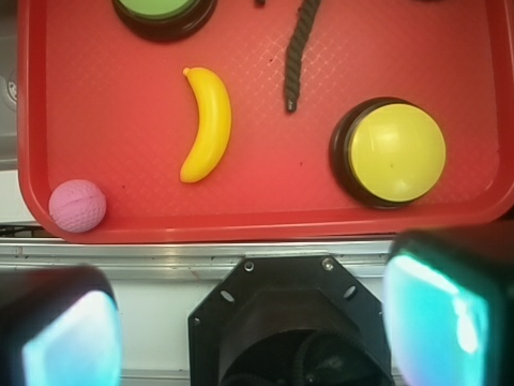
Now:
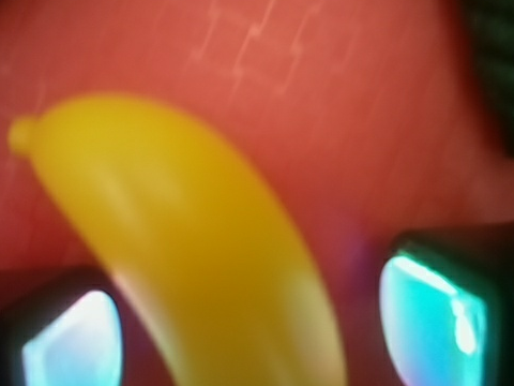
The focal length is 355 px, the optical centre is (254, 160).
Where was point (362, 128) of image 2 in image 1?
[258, 92]
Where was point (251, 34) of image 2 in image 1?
[241, 63]
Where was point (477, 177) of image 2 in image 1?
[281, 113]
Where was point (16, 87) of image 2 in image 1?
[186, 55]
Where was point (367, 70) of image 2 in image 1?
[264, 80]
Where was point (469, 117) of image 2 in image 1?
[284, 98]
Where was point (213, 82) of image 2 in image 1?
[229, 70]
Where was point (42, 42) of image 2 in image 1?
[196, 48]
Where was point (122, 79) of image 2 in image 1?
[210, 63]
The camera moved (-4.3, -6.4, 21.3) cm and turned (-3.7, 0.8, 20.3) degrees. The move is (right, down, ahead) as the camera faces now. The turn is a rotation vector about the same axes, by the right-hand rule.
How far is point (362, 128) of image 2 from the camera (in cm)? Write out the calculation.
In image 1: (258, 92)
Lens distortion: small
With the camera's turn undone = (258, 92) rotated by (3.7, -0.8, -20.3) degrees = (225, 72)
Disparity in x = 225 - 362 = -137 px
Pixels from centre = 225 - 254 = -29 px
Depth = (focal length · move right - pixels from centre · move ahead) / disparity = (355 · (-4.3) - (-29) · 21.3) / (-137) = (-1526.5 - (-617.7)) / (-137) = -908.8 / (-137) = 6.6 cm
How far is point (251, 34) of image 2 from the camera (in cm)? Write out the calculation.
In image 1: (241, 63)
Lens distortion: small
With the camera's turn undone = (241, 63) rotated by (3.7, -0.8, -20.3) degrees = (198, 50)
Disparity in x = 198 - 251 = -53 px
Pixels from centre = 198 - 254 = -56 px
Depth = (focal length · move right - pixels from centre · move ahead) / disparity = (355 · (-4.3) - (-56) · 21.3) / (-53) = (-1526.5 - (-1192.8)) / (-53) = -333.7 / (-53) = 6.3 cm
